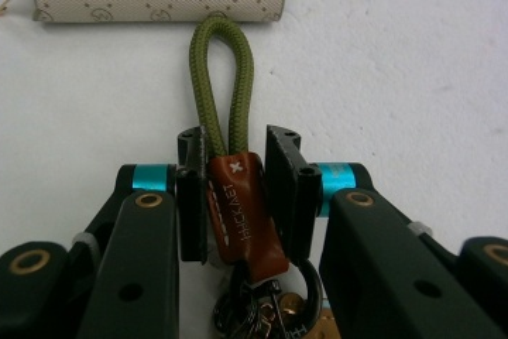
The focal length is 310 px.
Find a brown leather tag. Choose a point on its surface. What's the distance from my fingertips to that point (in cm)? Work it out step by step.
Where the fingertips would meet: at (235, 187), depth ≈ 11.2 cm
Brown leather tag: at (247, 240), depth ≈ 8.9 cm
Forward = object depth - fingertip depth = 8.9 - 11.2 = -2.3 cm
Right of the fingertips ≈ 0.2 cm
Down from the fingertips ≈ 1.4 cm
Distance = sqrt(forward^2 + right^2 + down^2) = sqrt((-2.3)^2 + 0.2^2 + 1.4^2) = 2.7 cm
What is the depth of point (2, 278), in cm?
5.2
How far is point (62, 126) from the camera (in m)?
0.115
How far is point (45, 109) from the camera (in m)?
0.117
